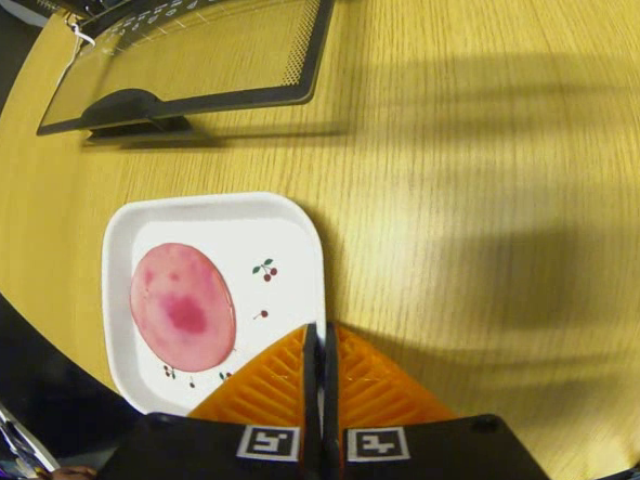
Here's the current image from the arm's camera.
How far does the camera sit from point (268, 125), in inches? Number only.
7.1
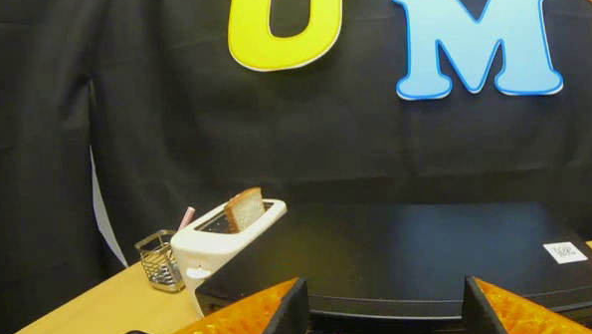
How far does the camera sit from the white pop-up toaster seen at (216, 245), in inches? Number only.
14.7
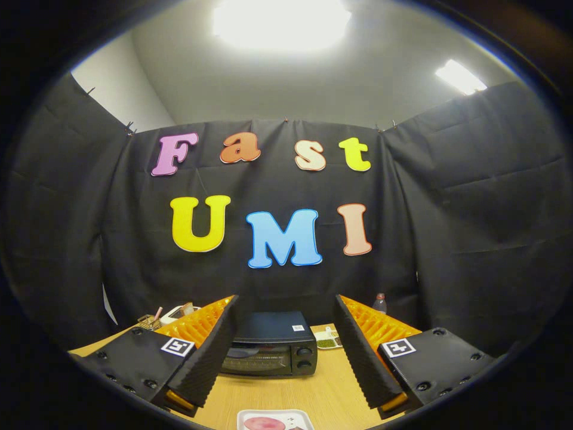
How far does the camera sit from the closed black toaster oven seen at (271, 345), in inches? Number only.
14.1
